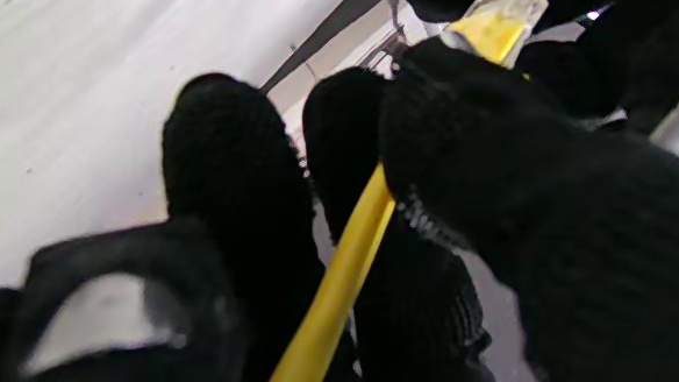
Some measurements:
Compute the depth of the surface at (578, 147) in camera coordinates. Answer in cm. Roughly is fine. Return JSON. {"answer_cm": 6}
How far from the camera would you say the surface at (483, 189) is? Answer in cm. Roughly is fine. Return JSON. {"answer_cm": 6}
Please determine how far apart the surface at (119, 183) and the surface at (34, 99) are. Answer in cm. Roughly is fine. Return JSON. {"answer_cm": 19}
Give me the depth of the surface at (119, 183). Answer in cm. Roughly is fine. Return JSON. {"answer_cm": 46}
